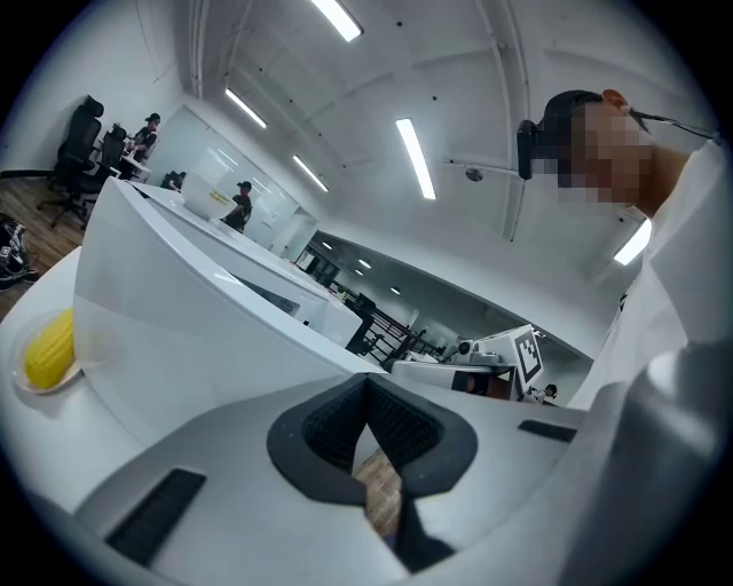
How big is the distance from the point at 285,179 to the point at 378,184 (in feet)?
8.97

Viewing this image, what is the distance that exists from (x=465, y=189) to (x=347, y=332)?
10.681 feet

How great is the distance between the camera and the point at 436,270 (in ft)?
10.50

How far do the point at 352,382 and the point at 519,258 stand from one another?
361.0cm

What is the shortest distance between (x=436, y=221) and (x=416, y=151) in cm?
189.7

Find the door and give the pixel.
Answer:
(194, 333)

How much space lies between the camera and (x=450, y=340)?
3964mm

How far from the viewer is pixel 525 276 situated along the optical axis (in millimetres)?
2314

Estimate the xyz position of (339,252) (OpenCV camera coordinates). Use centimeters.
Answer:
(-82.1, -125.6, 562.5)

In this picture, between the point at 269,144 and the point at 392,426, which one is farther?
the point at 269,144

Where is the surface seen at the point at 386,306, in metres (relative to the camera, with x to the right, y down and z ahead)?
(0.614, 0.445, 4.746)

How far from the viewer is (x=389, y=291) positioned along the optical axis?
4768 mm

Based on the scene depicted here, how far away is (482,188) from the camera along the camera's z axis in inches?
86.32

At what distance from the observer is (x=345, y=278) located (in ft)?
17.85

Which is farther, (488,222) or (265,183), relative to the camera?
(265,183)

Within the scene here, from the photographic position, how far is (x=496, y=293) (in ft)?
8.36

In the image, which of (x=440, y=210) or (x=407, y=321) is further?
(x=407, y=321)

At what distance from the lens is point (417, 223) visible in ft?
11.78
